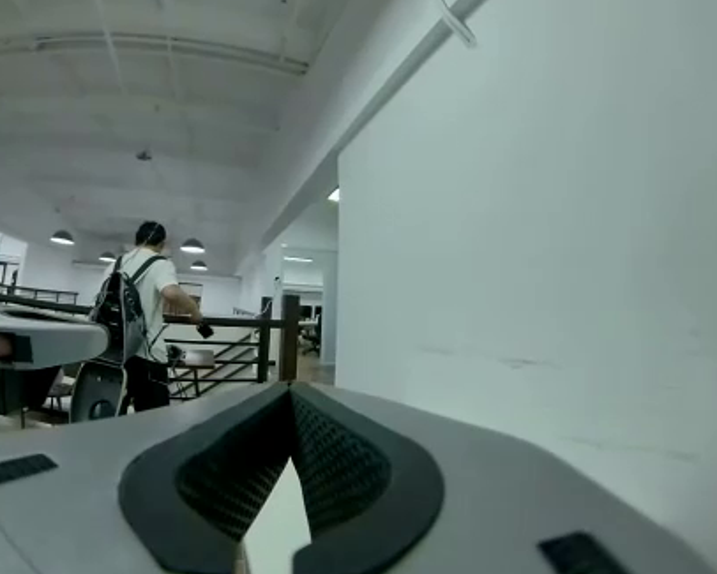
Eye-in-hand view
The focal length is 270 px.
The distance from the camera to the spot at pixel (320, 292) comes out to 5.65 m.
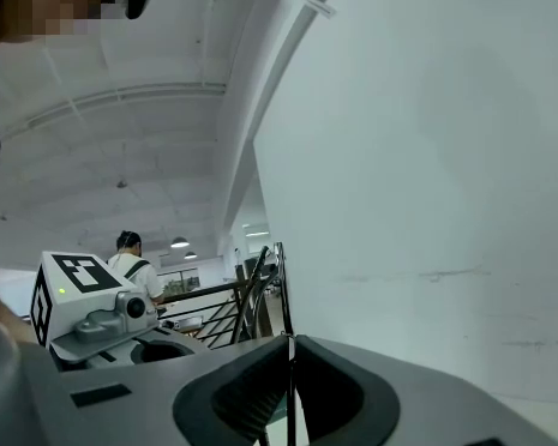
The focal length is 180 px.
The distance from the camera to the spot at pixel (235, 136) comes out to 1.84 m.
